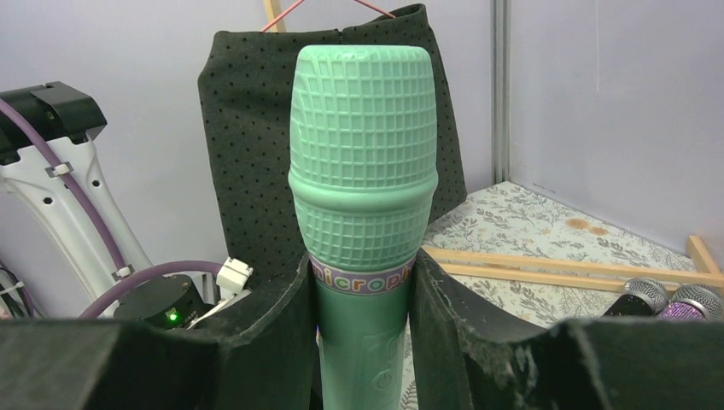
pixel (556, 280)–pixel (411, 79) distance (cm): 57.2
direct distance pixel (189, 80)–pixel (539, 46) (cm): 66.5
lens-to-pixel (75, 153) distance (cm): 29.6
